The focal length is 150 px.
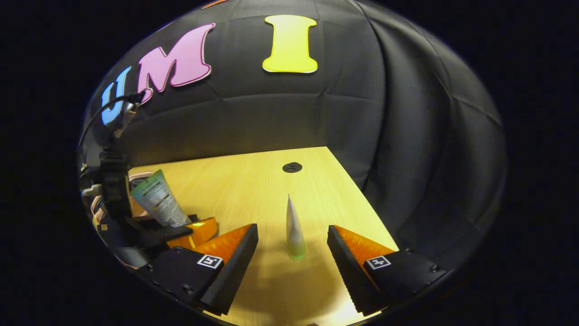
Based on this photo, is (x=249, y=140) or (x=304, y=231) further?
(x=249, y=140)

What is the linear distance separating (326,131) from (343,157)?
14.7cm

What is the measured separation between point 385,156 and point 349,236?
50.4 centimetres

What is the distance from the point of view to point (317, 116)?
43.8cm

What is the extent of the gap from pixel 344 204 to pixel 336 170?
0.14m

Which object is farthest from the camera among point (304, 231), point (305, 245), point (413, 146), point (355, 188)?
point (413, 146)

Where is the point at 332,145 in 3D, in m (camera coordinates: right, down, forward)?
(0.156, -0.089, 0.512)

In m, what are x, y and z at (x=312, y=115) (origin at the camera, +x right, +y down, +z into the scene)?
(0.073, -0.187, 0.435)

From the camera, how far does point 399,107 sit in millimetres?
364

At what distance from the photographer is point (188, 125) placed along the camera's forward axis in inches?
15.52

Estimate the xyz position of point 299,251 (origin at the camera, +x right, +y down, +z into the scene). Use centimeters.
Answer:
(1.2, 12.3, 15.8)

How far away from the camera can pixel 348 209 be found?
0.24 m

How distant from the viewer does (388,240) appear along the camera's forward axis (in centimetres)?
15.7

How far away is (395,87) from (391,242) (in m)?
0.54

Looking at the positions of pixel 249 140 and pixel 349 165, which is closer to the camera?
pixel 249 140

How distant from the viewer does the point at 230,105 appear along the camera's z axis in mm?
380

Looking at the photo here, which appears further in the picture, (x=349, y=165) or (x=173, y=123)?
(x=349, y=165)

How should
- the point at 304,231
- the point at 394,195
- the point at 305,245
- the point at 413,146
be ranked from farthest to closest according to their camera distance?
the point at 394,195, the point at 413,146, the point at 304,231, the point at 305,245

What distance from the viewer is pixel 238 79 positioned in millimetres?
328

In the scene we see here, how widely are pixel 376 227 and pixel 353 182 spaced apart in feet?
0.47

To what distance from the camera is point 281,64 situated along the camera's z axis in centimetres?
31.8

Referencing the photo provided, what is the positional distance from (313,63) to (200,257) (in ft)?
1.66

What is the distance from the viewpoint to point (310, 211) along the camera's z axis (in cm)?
24.7
